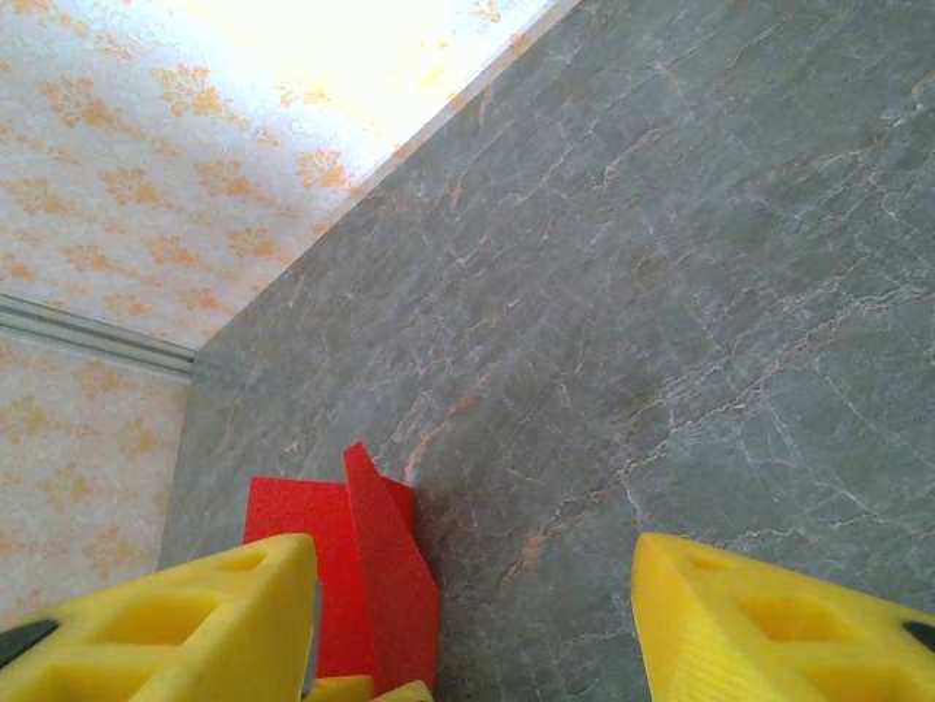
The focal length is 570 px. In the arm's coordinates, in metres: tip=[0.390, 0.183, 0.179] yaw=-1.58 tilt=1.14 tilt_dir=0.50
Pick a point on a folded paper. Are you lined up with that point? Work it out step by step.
Folded paper: pixel (387, 571)
Going straight down, the gripper lands at: (819, 597)
Error right in the image ~ -0.190 m
Error up in the image ~ 0.019 m
Image right, in the arm's axes = (cos(yaw), sin(yaw)) = (cos(-1.58), sin(-1.58)) = (-0.009, -1.000)
Image up, in the arm's axes = (-sin(yaw), cos(yaw)) = (1.000, -0.009)
Move = error right * image right + error up * image up = -0.190 * (-0.009, -1.000) + 0.019 * (1.000, -0.009) = (0.021, 0.190) m
Target = tip + move = (0.390, 0.183) + (0.021, 0.190) = (0.411, 0.373) m
Distance to move = sqrt(0.021**2 + 0.190**2) = 0.191 m
Lined up (within 0.02 m)? 0.191 >= 0.02, so no
